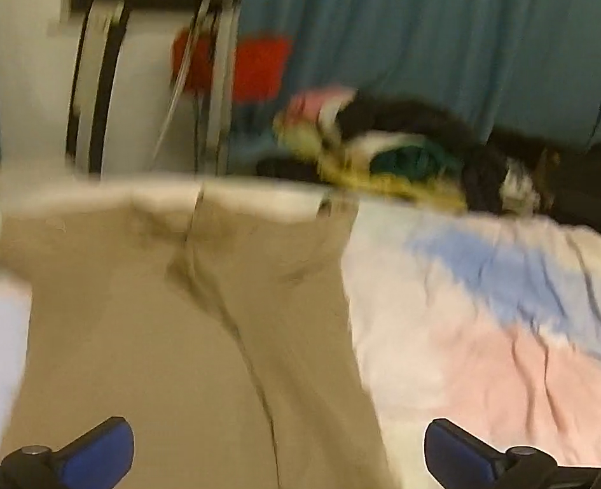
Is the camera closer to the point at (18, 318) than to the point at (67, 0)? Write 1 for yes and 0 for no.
1
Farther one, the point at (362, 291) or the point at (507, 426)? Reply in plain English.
The point at (362, 291) is deeper.
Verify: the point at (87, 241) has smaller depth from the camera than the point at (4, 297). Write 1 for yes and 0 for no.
0
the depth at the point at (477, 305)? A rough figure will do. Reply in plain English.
551 millimeters or so.
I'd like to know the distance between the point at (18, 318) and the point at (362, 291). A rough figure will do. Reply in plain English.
Looks like 349 millimeters.
